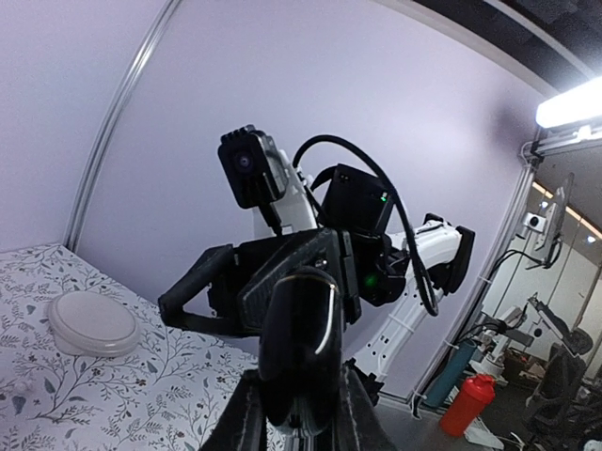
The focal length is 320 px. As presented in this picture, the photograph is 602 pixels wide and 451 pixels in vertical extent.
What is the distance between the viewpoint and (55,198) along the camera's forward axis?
2.092 feet

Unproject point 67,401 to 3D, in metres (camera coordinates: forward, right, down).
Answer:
(0.308, -0.314, 0.245)

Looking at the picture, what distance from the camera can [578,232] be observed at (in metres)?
3.160

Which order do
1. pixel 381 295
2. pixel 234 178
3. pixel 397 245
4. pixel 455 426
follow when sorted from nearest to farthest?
pixel 234 178 → pixel 381 295 → pixel 397 245 → pixel 455 426

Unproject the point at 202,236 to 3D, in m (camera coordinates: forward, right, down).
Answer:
(0.731, -0.225, 0.036)

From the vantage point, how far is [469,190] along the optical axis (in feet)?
2.267

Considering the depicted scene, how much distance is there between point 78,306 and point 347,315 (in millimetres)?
528

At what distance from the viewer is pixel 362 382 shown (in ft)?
1.565

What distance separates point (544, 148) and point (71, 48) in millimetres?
1060

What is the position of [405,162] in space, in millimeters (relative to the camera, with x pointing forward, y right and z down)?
(697, 245, -135)

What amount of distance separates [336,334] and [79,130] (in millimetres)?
811

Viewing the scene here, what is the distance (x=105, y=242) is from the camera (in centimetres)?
74.9

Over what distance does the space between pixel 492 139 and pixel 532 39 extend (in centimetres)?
201.7

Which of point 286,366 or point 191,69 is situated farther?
point 191,69

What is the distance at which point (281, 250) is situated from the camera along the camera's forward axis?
0.598 feet

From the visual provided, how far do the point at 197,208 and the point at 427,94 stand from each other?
0.612 m

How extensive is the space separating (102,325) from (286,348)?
555 mm

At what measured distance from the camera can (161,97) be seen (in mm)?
720

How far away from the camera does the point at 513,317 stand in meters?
0.691

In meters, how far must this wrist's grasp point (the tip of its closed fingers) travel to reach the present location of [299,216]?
0.143

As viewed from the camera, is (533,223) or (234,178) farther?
(533,223)

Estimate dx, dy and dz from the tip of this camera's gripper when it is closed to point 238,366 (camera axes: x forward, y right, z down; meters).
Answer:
(0.522, -0.126, 0.253)

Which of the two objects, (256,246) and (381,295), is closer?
(256,246)

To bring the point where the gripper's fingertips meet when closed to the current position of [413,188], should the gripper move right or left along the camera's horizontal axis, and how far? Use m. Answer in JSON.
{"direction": "right", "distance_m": 0.262}

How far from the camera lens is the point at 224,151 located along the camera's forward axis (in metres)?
0.209

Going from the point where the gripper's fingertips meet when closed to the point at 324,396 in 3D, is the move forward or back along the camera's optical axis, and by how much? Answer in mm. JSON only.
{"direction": "back", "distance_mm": 22}

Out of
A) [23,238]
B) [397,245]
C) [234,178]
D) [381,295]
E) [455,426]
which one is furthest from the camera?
[455,426]
